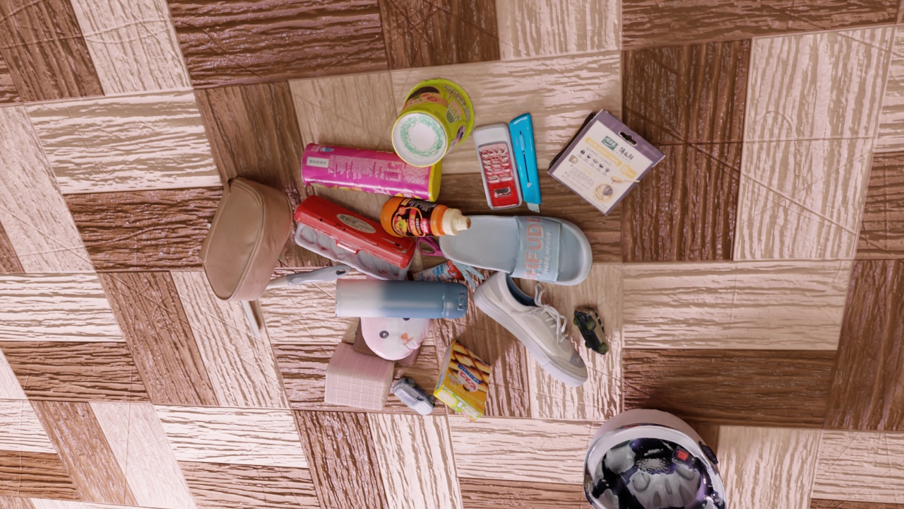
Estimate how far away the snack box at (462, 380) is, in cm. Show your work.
Edges: (453, 340), (474, 420)
True span parallel to the image plane ~ 14.6 cm
Span in pixels = sqrt((474 - 453)**2 + (420 - 340)**2) = 83 px
Focal length ~ 650 px
Depth = focal length * true span / span in pixels = 650 * 14.6 / 83 = 114.3 cm
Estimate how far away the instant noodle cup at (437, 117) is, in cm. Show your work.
Edges: (433, 78), (432, 165)
True span parallel to the image plane ~ 12.4 cm
Span in pixels = sqrt((433 - 432)**2 + (165 - 78)**2) = 87 px
Depth = focal length * true span / span in pixels = 650 * 12.4 / 87 = 92.6 cm
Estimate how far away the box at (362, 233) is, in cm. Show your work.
Edges: (293, 214), (409, 265)
True span parallel to the image plane ~ 21.0 cm
Span in pixels = sqrt((409 - 293)**2 + (265 - 214)**2) = 127 px
Depth = focal length * true span / span in pixels = 650 * 21.0 / 127 = 107.5 cm
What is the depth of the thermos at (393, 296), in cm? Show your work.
Edges: (335, 297), (468, 299)
True span parallel to the image plane ~ 21.9 cm
Span in pixels = sqrt((468 - 335)**2 + (299 - 297)**2) = 133 px
Depth = focal length * true span / span in pixels = 650 * 21.9 / 133 = 107.0 cm
